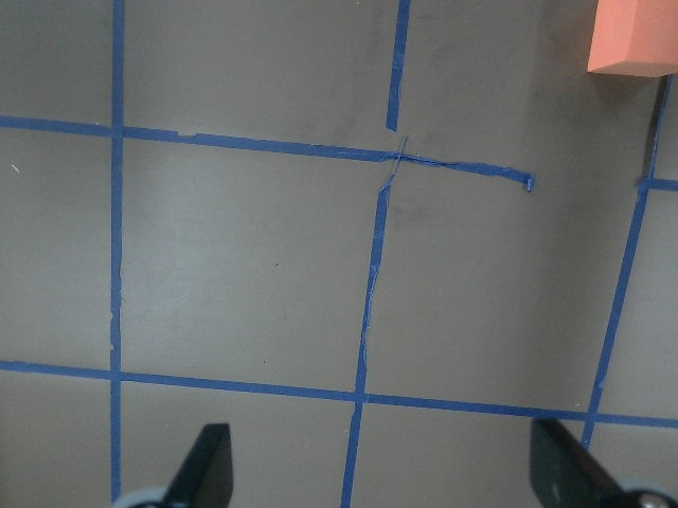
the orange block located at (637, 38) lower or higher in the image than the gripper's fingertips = Higher
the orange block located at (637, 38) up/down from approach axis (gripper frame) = 0.20 m up
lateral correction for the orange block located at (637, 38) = Right
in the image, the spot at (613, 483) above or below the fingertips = Below
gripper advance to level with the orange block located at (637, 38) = 0.24 m
